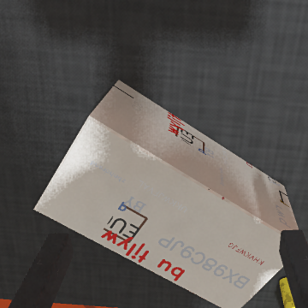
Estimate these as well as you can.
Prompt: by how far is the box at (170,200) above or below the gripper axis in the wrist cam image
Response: The up/down offset of the box at (170,200) from the tool axis, in the gripper frame, is 0.2 cm up.

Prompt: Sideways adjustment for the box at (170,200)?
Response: Centering the tool tip on the box at (170,200) calls for a sideways translation of 0.3 cm left.

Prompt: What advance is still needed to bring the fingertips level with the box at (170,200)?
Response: In the pointing direction, the distance still to close between the jaws and the box at (170,200) is 2.1 cm.

